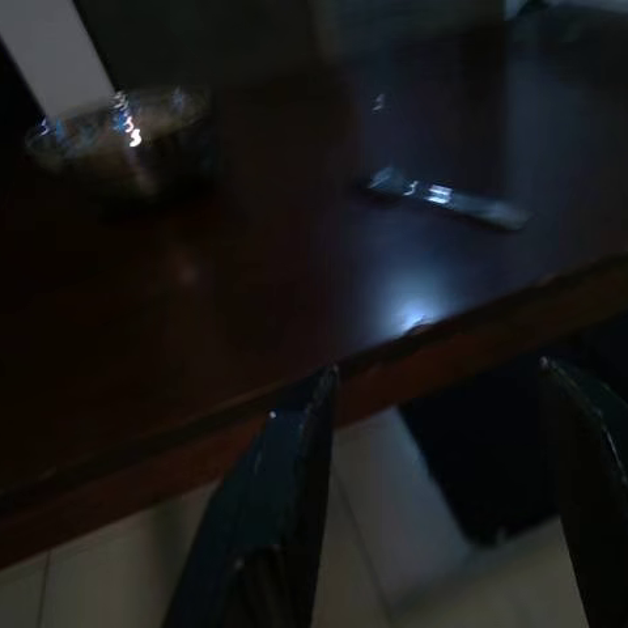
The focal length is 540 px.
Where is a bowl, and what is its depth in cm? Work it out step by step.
Position in the image: (107, 153)
Endpoints: (31, 154), (209, 139)
Apparent span = √((209 − 31)² + (154 − 139)²) = 179 px
Actual span ≈ 15.3 cm
Depth = focal length × actual span / apparent span = 540 × 15.3 / 179 = 46.2 cm
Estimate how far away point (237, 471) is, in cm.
7.7
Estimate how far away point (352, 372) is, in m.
0.32
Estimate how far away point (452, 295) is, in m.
0.34
